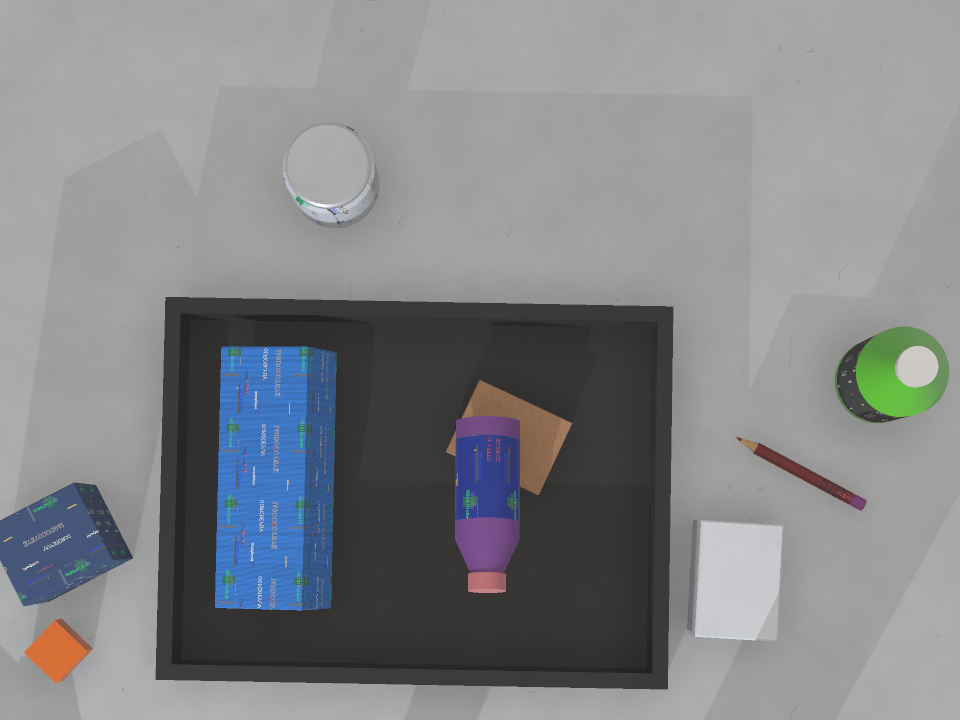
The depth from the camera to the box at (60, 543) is 2.1 meters.
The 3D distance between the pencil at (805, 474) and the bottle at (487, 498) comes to 0.3 meters.
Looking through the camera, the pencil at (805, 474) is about 2.2 meters away.
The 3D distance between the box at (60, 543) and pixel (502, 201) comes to 0.5 meters.
